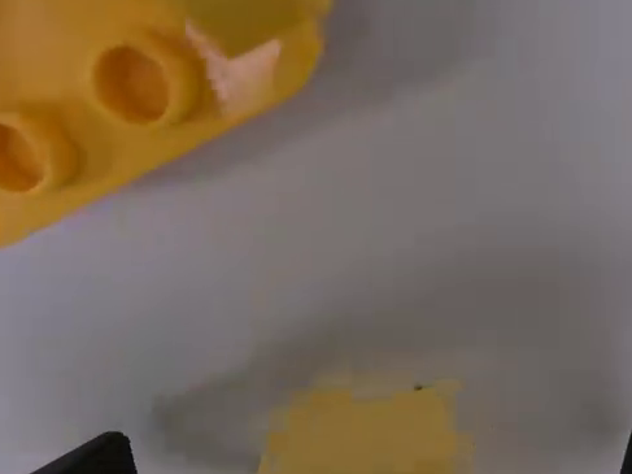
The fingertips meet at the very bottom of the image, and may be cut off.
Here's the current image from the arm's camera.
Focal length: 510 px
distance camera the small yellow block at (x=366, y=468)

3.0 in.

